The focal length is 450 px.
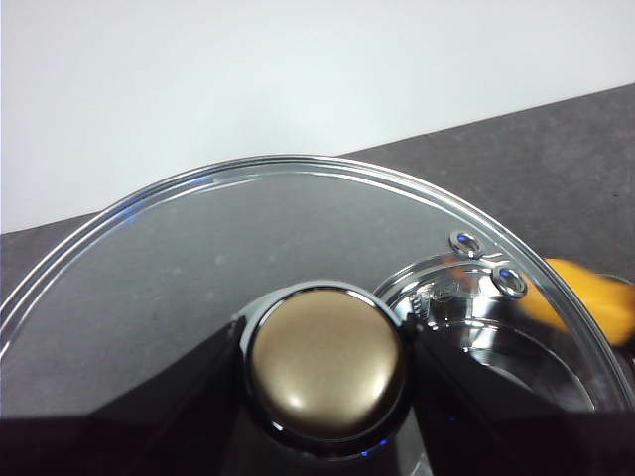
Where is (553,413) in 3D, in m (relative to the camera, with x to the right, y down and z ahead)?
(0.037, 0.029, 0.074)

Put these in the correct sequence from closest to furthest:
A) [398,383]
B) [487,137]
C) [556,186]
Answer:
[398,383], [556,186], [487,137]

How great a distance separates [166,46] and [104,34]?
0.082 m

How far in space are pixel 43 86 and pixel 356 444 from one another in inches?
29.55

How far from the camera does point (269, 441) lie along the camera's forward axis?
0.104 m

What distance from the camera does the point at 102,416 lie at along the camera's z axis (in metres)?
0.076

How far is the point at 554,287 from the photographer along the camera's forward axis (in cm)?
16.2

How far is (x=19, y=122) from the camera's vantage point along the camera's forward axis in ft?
2.240

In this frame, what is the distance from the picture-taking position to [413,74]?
778 mm

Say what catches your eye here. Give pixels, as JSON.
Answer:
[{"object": "glass lid", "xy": [197, 248]}, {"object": "corn", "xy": [599, 303]}]

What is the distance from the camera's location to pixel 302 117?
78.1 cm

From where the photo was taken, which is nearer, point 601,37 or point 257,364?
point 257,364

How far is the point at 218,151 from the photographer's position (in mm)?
785

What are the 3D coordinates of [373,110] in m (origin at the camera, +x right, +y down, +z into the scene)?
(0.087, -0.228, 0.803)

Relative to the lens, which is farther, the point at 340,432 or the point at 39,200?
the point at 39,200

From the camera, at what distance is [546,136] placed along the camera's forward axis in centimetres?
82.3

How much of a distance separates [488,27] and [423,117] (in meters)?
0.176
